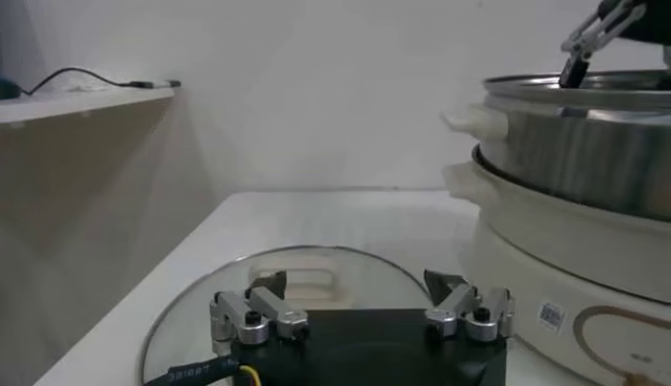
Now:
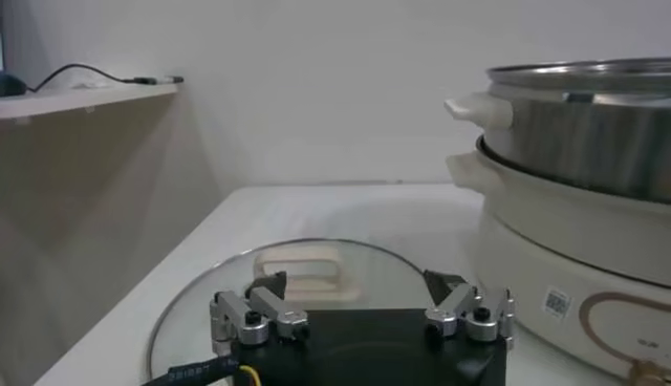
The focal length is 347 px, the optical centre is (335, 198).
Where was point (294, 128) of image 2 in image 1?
[291, 134]
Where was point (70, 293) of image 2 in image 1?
[63, 296]
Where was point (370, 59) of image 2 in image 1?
[368, 66]
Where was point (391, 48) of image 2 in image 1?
[389, 56]
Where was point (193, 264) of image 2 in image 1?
[187, 271]
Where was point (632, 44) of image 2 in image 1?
[626, 55]
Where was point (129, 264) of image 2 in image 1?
[123, 268]
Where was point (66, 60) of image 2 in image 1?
[63, 63]
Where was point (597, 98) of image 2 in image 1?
[591, 113]
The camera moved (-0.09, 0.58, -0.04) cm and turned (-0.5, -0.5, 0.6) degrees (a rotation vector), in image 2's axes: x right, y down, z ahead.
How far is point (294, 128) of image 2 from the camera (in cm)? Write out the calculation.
Same point in image 1: (291, 134)
Lens distortion: small
With the camera's turn undone = (291, 134) rotated by (0.5, 0.5, -0.6) degrees = (293, 131)
Parallax in y = 131 - 128 = 3 px, too small to triangulate
Depth ~ 67.5 cm
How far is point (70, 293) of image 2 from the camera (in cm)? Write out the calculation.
Same point in image 1: (63, 296)
Lens distortion: small
With the camera's turn undone = (63, 296) rotated by (0.5, 0.5, -0.6) degrees = (70, 295)
Parallax in y = 295 - 293 = 2 px, too small to triangulate
Depth ~ 85.9 cm
